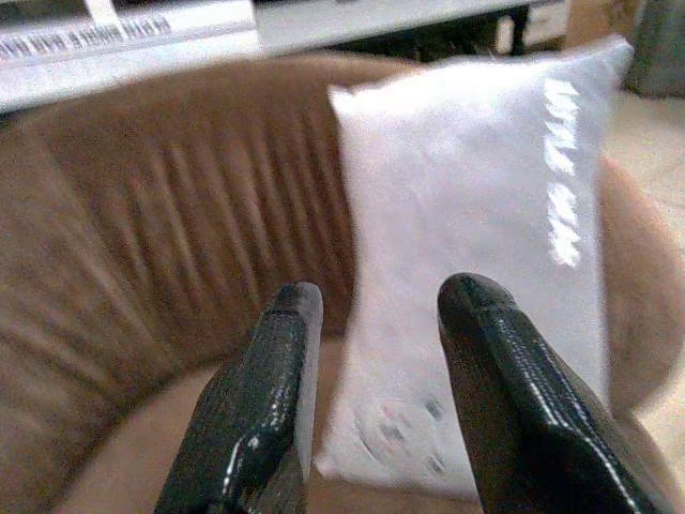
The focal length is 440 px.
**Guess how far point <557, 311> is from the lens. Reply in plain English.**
The distance from the camera to point <557, 311> is 37.0 centimetres.

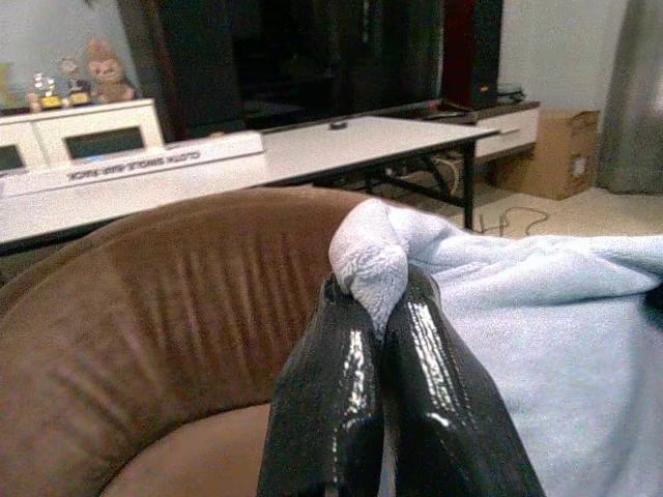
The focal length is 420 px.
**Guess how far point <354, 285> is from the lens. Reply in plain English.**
The distance from the camera to point <354, 285> is 7.6 centimetres.

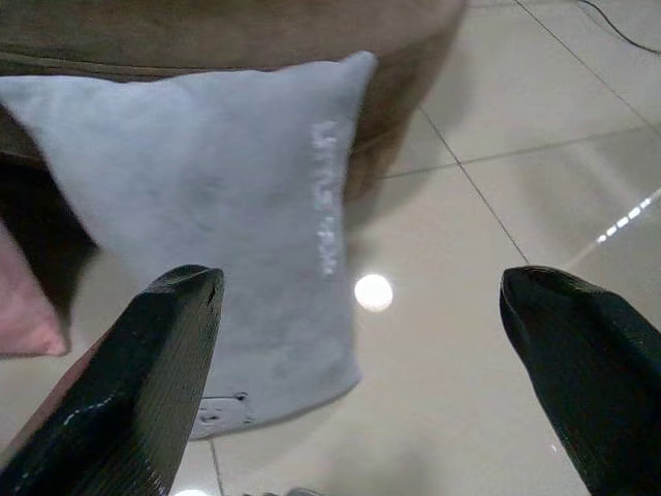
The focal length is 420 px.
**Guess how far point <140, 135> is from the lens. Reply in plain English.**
The distance from the camera to point <140, 135> is 29.6 centimetres.

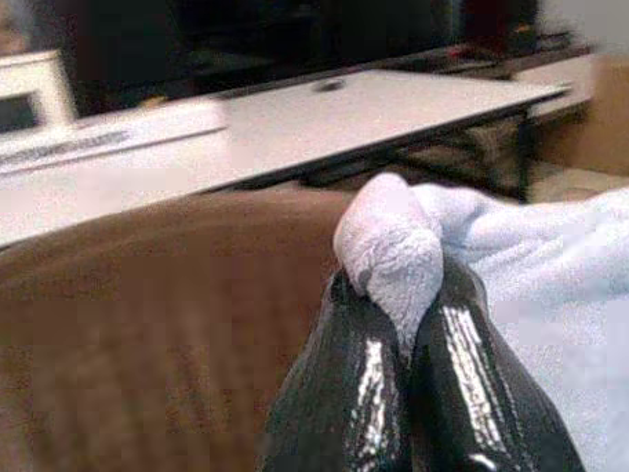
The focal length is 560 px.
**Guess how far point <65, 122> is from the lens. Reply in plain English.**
The distance from the camera to point <65, 122> is 129.9 centimetres.

